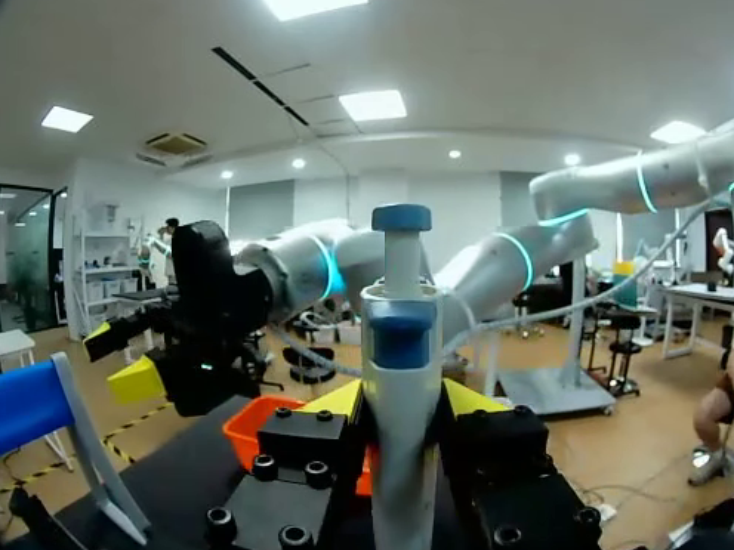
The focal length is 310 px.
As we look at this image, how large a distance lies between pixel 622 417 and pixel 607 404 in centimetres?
17.5

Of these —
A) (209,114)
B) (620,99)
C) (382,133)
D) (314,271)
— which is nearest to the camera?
(314,271)

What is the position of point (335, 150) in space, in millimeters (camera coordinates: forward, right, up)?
(4027, -458, 1691)

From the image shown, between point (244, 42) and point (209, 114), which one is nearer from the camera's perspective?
point (244, 42)

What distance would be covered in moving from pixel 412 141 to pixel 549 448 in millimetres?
3608

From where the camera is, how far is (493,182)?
4.892 metres

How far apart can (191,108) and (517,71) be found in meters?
3.088

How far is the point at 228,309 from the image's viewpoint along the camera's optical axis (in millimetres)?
256

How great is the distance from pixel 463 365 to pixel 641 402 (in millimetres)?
1507

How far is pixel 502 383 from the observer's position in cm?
217.2

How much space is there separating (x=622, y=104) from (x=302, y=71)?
3105 millimetres

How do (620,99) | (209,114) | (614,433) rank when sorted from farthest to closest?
(209,114) > (620,99) > (614,433)

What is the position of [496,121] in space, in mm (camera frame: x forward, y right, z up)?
(3141, 1484, 1802)

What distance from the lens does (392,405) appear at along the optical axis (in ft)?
0.347

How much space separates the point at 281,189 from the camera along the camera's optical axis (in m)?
5.707

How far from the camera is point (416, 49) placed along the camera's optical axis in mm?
1889

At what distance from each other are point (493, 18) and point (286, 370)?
3.375 m

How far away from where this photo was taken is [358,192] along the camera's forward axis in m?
5.260

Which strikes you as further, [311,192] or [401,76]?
[311,192]

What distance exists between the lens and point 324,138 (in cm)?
372.4

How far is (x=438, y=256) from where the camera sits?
5096mm

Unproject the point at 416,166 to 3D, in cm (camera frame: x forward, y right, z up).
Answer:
(485.1, 78.6, 176.9)

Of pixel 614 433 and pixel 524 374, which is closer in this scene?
pixel 614 433
